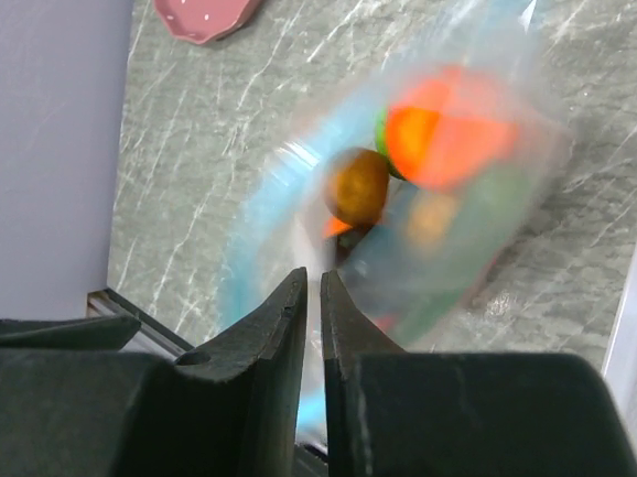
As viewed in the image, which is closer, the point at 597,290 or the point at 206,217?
the point at 597,290

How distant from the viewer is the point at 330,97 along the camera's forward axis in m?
0.407

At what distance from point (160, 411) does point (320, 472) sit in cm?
48.0

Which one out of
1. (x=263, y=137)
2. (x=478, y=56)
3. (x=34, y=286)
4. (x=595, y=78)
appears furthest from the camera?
(x=34, y=286)

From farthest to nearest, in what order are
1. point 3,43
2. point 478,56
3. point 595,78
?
point 3,43 → point 478,56 → point 595,78

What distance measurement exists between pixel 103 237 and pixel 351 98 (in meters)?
0.476

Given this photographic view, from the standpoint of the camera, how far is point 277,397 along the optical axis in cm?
7.9

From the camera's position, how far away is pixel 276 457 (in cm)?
7.9

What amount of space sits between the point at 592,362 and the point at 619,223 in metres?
0.101

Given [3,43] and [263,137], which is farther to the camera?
[3,43]

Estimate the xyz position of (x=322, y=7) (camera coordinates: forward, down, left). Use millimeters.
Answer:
(402, -219, -3)

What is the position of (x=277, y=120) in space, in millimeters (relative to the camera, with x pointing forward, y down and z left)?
(447, -123, 43)

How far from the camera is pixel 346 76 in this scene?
394mm

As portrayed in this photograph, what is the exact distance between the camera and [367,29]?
0.377 metres

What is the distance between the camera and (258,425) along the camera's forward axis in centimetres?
6.2

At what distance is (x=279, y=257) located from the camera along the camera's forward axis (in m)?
0.464

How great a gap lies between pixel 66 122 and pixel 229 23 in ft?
0.959

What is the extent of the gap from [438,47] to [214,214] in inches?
12.10

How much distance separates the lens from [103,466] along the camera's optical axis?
0.098 ft

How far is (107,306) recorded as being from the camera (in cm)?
67.2

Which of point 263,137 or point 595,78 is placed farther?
point 263,137

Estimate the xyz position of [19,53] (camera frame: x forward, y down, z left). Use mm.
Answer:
(517, -223, 360)

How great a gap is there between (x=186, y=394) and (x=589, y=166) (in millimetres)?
327
